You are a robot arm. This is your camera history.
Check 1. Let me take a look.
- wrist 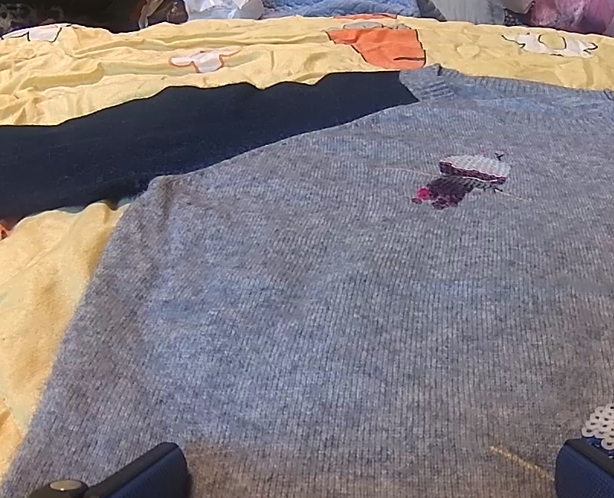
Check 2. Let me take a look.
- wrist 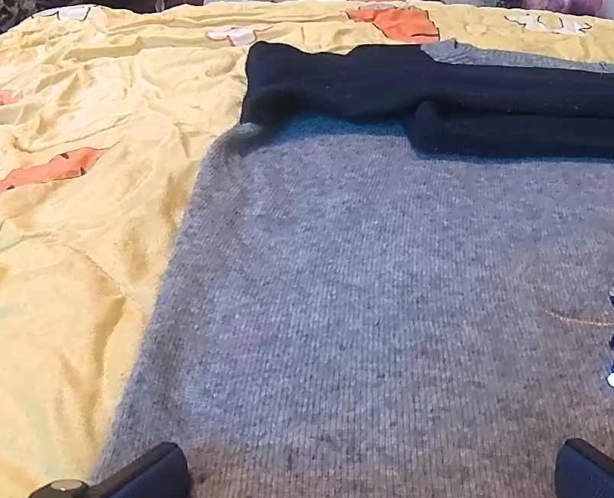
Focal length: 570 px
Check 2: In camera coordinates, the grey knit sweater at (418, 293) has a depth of 193mm.
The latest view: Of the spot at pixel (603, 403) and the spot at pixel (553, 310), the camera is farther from the spot at pixel (553, 310).
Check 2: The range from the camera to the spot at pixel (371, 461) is 138mm.
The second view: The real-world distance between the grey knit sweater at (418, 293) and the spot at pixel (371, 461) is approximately 71mm.
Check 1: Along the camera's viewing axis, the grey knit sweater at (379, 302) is 193mm out.
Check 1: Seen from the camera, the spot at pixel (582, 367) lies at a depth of 160mm.
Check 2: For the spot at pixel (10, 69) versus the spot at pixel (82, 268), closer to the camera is the spot at pixel (82, 268).
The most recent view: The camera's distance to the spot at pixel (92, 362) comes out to 179mm.
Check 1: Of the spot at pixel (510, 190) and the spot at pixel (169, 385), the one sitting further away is the spot at pixel (510, 190).
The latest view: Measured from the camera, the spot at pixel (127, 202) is 263mm away.
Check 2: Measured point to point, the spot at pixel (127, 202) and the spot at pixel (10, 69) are 376mm apart.
